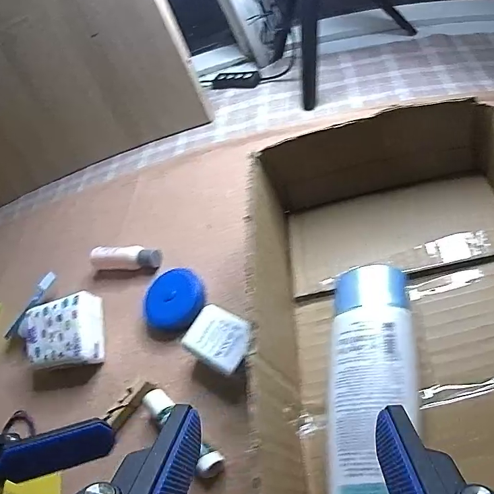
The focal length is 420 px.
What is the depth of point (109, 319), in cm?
32.5
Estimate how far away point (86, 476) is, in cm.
26.1
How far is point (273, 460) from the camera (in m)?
0.18
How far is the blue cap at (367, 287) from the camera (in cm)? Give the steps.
True size ~ 4.0 cm
Opposite edges: (335, 291), (405, 284)
Apparent size = sqrt((405 - 335)**2 + (291 - 284)**2) = 70 px
Depth = focal length * true size / apparent size = 420 * 4.0 / 70 = 24.0 cm
